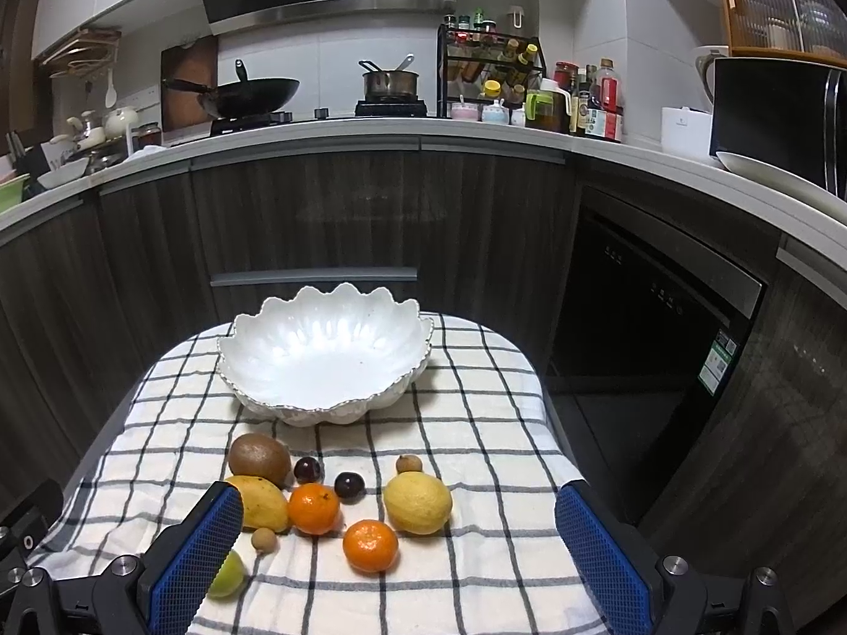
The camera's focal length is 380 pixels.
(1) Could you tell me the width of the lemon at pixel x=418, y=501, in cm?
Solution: 6.1cm
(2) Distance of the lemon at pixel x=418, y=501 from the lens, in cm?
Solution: 30.4cm
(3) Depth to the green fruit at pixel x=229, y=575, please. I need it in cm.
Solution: 25.4cm
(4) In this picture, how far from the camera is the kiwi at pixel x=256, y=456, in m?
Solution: 0.345m
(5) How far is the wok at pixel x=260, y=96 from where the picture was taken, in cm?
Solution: 83.8cm
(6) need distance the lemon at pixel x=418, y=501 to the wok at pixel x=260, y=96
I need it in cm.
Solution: 113.1cm
